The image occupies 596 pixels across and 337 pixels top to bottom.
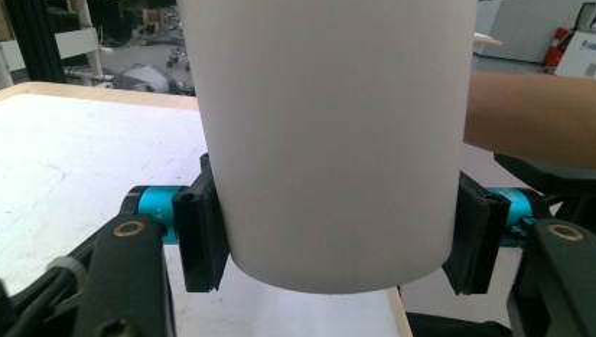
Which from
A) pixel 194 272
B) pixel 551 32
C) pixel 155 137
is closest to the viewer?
pixel 194 272

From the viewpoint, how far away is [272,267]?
73 millimetres

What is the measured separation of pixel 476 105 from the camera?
0.285 metres

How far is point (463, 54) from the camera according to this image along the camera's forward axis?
64mm

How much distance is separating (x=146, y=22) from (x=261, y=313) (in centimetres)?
438.1

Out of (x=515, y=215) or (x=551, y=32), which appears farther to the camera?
(x=551, y=32)

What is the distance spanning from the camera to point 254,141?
64 millimetres

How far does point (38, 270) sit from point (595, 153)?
467mm

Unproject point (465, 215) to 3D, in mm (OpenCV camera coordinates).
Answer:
(44, 12, 82)

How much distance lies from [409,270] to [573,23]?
6780 mm

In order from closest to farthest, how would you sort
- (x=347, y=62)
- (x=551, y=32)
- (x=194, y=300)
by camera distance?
(x=347, y=62) < (x=194, y=300) < (x=551, y=32)

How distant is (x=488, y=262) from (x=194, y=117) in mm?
461

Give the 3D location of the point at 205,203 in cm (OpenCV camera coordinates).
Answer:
(-2.2, 0.8, 7.4)

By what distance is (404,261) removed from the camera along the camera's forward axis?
70 mm

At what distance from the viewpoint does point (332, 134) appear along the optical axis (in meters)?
0.060

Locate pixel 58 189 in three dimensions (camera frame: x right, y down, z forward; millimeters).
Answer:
(-229, 20, 296)

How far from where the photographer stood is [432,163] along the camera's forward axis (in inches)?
2.61

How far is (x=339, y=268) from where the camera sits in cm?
6.9

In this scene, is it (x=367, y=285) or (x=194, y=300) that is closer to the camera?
(x=367, y=285)

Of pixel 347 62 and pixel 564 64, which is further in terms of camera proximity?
pixel 564 64

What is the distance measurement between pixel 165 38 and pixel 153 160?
13.340ft

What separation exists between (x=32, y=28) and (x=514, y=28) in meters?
6.022

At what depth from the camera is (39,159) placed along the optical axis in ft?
1.101
